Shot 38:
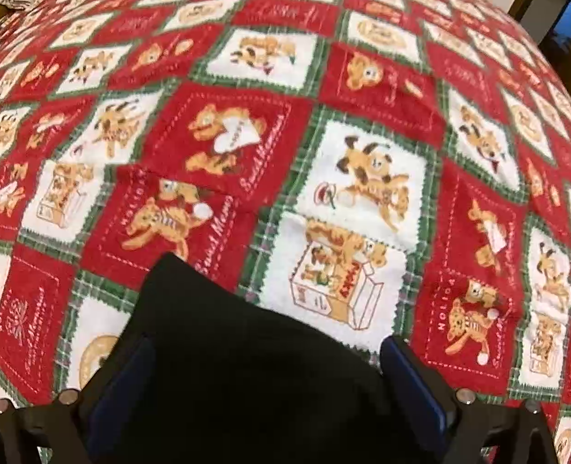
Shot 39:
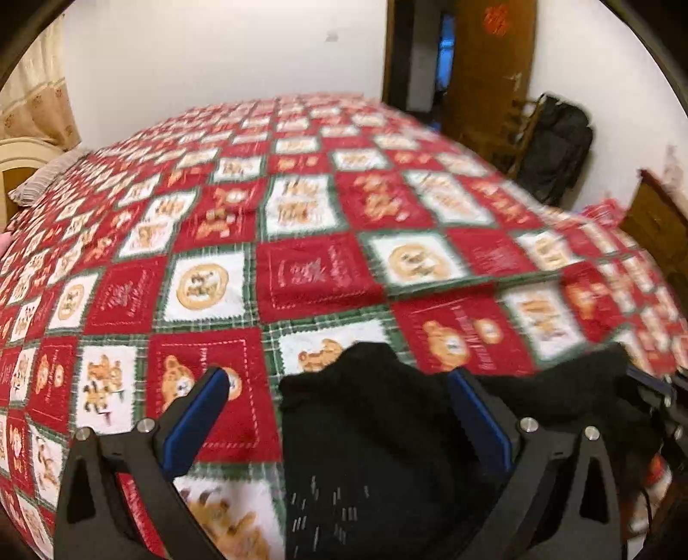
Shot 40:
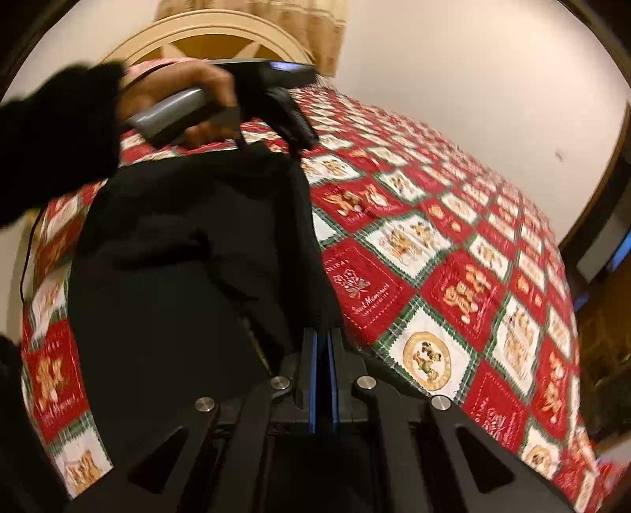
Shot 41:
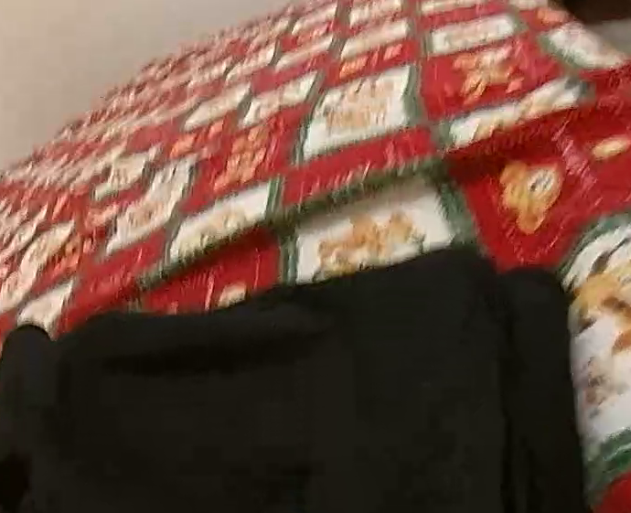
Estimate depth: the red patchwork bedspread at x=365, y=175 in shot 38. The distance between the lens and the red patchwork bedspread at x=365, y=175 in shot 38 is 6.3 inches.
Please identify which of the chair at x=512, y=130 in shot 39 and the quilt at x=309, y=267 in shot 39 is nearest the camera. Of the chair at x=512, y=130 in shot 39 and the quilt at x=309, y=267 in shot 39, nearest the camera position is the quilt.
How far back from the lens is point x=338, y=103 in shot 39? The distance from the camera to point x=338, y=103 in shot 39 is 27.1 inches.
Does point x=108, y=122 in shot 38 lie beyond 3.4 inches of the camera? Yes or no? yes
